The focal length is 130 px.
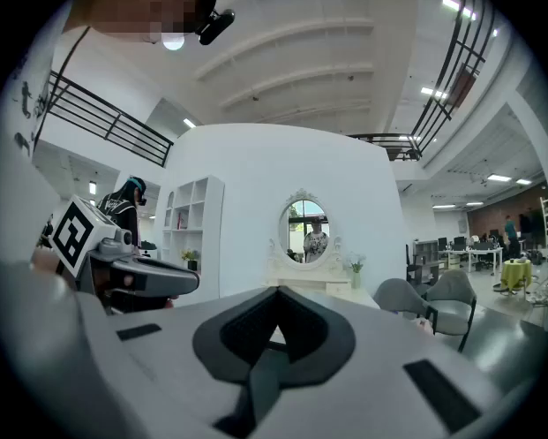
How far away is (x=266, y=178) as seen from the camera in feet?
4.547

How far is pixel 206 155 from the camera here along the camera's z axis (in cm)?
185.0

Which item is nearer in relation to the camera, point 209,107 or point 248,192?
point 248,192

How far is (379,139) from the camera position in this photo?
265.2 centimetres

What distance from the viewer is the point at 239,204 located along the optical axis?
1458mm

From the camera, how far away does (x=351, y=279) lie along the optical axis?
924 mm

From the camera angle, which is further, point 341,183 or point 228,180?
point 228,180

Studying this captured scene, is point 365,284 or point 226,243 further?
point 226,243

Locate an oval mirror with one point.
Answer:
(304, 225)

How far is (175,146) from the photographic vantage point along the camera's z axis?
7.784 feet

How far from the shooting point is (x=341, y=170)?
1.144 metres

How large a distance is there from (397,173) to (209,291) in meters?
3.856

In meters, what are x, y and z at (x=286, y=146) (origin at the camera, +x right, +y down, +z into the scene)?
(0.137, -0.831, 1.393)

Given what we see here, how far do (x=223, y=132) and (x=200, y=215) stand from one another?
138.6cm

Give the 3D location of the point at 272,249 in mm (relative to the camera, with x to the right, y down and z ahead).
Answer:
(-17, 276, 1204)

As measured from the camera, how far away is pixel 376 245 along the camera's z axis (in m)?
0.947

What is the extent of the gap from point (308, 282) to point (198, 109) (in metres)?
5.623

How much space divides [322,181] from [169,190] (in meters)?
2.476
